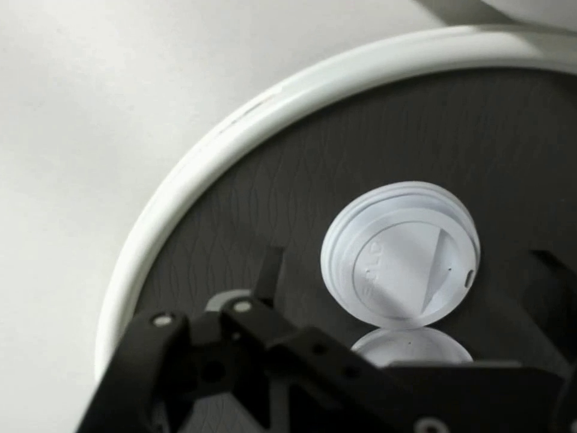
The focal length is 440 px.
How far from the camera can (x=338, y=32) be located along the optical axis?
0.712 ft

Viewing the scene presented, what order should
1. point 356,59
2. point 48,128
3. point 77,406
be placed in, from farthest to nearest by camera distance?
point 77,406
point 48,128
point 356,59

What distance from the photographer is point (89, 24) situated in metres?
0.22

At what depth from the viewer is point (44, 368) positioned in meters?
0.30

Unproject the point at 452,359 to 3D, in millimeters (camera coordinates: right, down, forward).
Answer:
(104, 91, 273)

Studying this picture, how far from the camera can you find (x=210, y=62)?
8.83 inches

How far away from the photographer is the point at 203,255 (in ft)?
0.83

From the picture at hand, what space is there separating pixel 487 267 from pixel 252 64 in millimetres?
177

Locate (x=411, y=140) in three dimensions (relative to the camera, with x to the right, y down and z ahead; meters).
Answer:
(0.065, -0.040, 0.228)

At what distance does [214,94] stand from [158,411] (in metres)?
0.18

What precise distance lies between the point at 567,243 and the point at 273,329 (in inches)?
8.83

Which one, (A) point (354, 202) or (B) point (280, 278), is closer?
(B) point (280, 278)

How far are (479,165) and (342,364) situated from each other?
18.2 cm

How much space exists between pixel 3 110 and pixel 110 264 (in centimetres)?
9.8

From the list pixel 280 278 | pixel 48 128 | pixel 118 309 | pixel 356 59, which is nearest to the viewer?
pixel 280 278

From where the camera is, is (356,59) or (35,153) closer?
(356,59)

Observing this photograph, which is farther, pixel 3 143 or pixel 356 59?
pixel 3 143

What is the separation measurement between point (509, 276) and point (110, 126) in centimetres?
24.4

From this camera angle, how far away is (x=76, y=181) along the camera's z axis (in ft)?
0.82

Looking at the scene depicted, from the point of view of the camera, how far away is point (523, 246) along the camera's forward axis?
252mm

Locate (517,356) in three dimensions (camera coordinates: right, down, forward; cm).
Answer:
(15.3, 9.4, 28.4)

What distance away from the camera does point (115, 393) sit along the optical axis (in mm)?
87

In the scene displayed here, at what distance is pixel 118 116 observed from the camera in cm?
23.6
